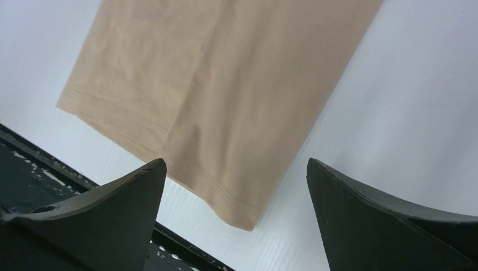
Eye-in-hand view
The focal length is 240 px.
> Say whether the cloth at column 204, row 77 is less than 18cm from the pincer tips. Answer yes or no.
yes
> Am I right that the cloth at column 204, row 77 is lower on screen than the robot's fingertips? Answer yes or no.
no
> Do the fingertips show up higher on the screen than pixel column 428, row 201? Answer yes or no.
yes
